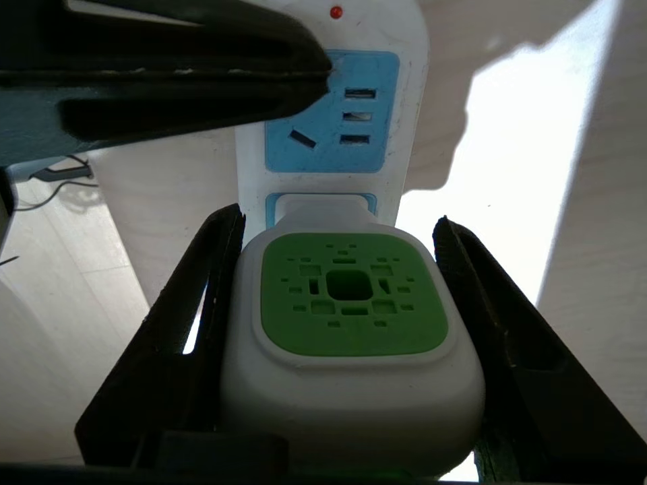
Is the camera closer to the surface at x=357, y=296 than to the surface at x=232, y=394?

no

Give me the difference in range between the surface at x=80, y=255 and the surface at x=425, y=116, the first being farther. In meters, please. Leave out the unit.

0.978

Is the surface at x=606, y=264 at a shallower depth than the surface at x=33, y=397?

yes

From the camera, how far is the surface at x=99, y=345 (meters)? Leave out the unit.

1.342

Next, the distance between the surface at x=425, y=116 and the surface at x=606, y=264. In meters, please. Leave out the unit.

0.125

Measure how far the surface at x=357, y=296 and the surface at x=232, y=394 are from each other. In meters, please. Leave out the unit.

0.033

